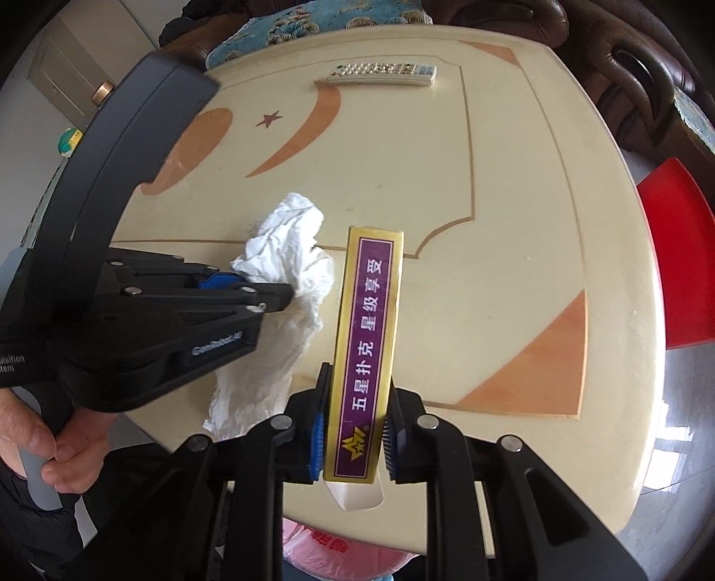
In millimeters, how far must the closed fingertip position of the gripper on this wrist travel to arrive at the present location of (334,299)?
80

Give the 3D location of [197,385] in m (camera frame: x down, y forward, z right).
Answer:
(0.073, 0.205, -0.138)

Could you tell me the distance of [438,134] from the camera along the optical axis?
0.737ft

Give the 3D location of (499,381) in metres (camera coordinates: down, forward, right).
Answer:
(0.053, 0.158, 0.096)

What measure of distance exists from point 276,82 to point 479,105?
12.45 inches

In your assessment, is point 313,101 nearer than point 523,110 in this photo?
No

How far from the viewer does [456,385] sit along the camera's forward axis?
16.4 centimetres

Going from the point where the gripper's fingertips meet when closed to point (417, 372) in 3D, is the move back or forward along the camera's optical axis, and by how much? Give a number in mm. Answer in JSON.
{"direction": "forward", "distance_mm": 43}

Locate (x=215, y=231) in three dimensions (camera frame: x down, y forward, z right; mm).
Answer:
(-72, 249, -142)

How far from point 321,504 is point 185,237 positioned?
0.293 m

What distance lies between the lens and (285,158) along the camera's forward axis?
0.257 meters

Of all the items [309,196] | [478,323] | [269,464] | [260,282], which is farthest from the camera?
[309,196]

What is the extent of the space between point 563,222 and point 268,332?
0.242 meters

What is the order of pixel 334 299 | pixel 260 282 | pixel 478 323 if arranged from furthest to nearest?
pixel 334 299
pixel 478 323
pixel 260 282

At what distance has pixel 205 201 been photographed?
269 mm

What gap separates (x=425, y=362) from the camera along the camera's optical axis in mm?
173

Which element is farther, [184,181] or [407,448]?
[184,181]

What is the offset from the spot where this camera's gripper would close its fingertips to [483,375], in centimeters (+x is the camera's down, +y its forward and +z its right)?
(1.2, 3.3, 8.4)

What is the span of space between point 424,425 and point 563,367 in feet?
0.482

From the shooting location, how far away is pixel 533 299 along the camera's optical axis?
0.166 m

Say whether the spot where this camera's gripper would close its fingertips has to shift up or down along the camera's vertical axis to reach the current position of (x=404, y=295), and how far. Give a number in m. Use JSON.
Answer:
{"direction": "up", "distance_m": 0.041}

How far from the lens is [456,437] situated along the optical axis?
6.7cm

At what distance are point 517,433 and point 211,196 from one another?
1.199ft

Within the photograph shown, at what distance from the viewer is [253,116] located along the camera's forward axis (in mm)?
305

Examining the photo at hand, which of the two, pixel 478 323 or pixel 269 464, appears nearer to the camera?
pixel 269 464

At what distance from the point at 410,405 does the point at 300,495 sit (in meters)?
0.144

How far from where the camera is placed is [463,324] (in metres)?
0.174
